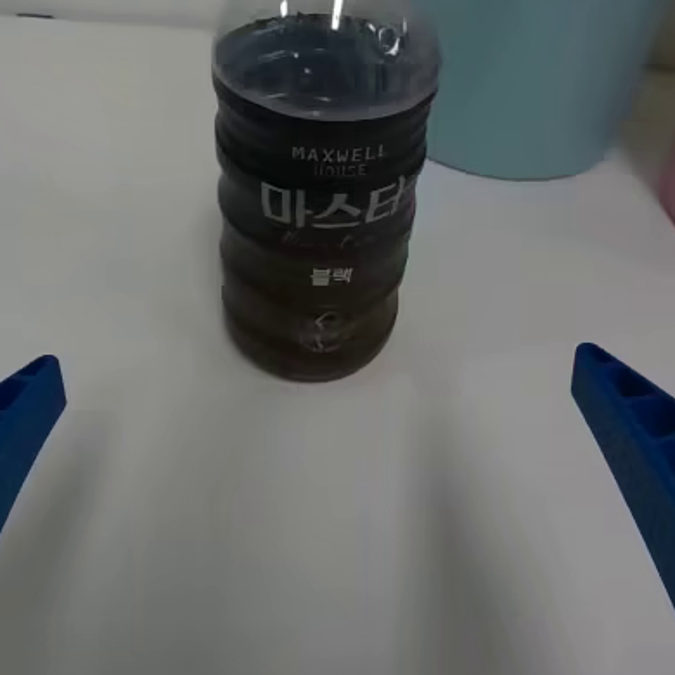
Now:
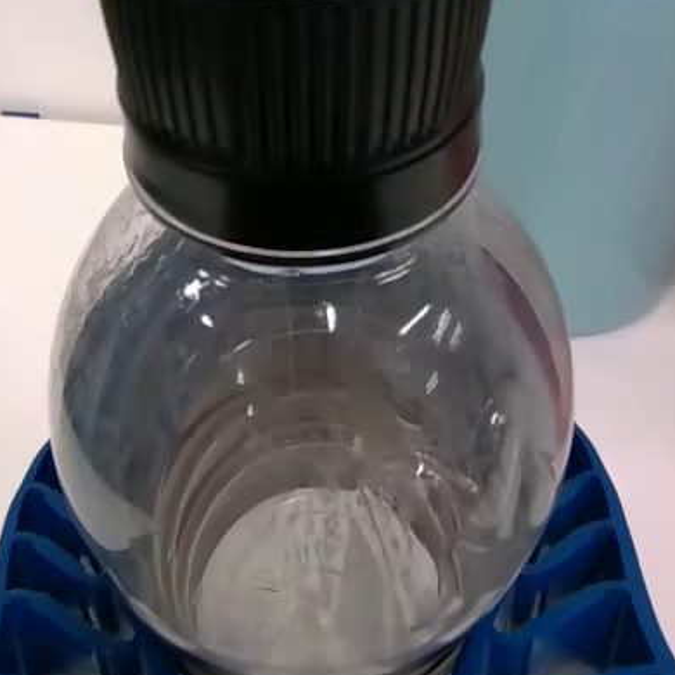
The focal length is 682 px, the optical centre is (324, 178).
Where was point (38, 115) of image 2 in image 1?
[51, 16]
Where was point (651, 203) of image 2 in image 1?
[600, 59]
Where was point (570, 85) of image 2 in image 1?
out of view
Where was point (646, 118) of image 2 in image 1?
out of view
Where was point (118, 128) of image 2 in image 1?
[129, 29]
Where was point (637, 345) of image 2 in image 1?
[586, 189]
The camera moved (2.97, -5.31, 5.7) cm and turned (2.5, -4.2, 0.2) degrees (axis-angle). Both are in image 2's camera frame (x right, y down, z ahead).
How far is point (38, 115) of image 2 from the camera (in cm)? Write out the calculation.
Match in image 1: (51, 16)
Lens distortion: small
Without the rotation = (51, 16) rotated by (-2.5, 4.2, -0.2) degrees = (109, 52)
Parallax in x = 109 - 38 = 71 px
Pixels from centre = 109 - 324 = -215 px
Depth = (focal length · move right - pixels from centre · move ahead) / parallax = (682 · 2.97 - (-215) · 5.7) / 71 = (2025.54 - (-1225.5)) / 71 = 3251.04 / 71 = 45.8 cm
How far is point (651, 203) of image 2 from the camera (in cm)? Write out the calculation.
Match in image 1: (600, 59)
Lens distortion: small
Without the rotation = (600, 59) rotated by (-2.5, 4.2, -0.2) degrees = (658, 85)
Parallax in y = 85 - 203 = -118 px
Pixels from centre = 85 - 178 = -93 px
Depth = (focal length · move down - pixels from centre · move ahead) / parallax = (682 · (-5.31) - (-93) · 5.7) / (-118) = (-3621.42 - (-530.1)) / (-118) = -3091.32 / (-118) = 26.2 cm
